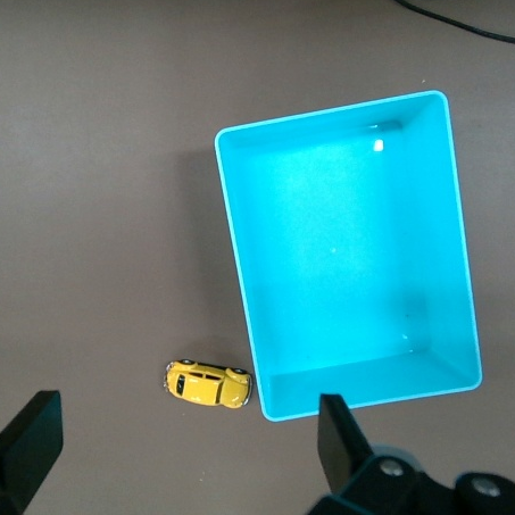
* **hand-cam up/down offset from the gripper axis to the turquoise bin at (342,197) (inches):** up: 2.9
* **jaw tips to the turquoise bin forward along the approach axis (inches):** 15.6
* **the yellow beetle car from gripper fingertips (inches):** 15.9
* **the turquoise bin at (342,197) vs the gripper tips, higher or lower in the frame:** higher
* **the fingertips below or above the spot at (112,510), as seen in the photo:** above
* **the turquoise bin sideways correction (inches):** right: 6.5
